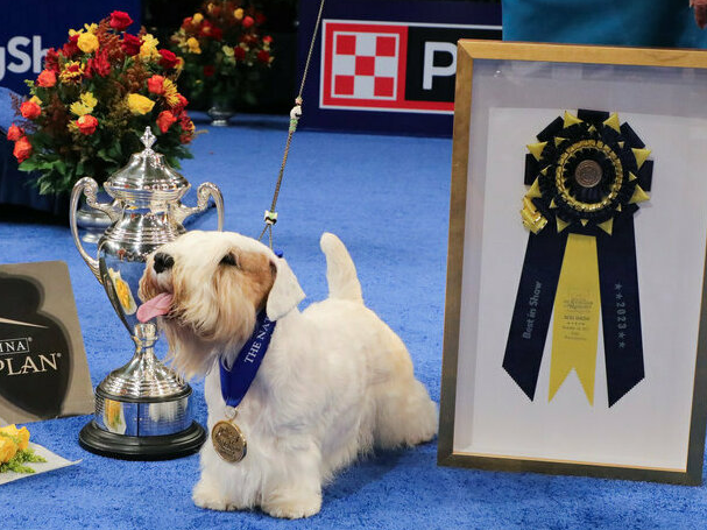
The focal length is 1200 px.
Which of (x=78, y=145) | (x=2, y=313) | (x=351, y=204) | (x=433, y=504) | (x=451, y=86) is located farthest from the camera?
(x=451, y=86)

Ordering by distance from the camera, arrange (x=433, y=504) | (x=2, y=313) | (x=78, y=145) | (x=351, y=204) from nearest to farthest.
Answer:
(x=433, y=504) → (x=2, y=313) → (x=78, y=145) → (x=351, y=204)

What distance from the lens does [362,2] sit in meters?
7.63

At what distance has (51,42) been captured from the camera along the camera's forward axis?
726 centimetres

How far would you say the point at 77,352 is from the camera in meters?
2.74

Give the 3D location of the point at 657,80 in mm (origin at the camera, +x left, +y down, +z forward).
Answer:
(-563, -342, 2272)

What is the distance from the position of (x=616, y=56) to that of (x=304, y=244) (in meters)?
2.46

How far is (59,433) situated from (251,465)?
61cm

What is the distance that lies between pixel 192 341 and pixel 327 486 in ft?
1.49

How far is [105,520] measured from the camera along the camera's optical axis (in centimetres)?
211

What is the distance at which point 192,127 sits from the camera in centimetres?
442

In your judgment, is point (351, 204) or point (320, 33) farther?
point (320, 33)

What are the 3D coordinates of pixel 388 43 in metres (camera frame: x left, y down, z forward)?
(-0.22, -1.41, 7.68)

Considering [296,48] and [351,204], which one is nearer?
[351,204]

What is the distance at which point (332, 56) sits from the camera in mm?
7782

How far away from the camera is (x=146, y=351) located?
251 cm

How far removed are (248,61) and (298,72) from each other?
0.54m

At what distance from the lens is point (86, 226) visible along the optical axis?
4.43 metres

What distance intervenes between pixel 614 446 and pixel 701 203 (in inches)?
20.0

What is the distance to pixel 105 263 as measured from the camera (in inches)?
100

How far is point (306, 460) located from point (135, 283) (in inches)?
23.8

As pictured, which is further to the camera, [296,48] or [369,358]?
[296,48]

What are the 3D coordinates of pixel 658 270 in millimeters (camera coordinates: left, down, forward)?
(-585, 12, 2346)
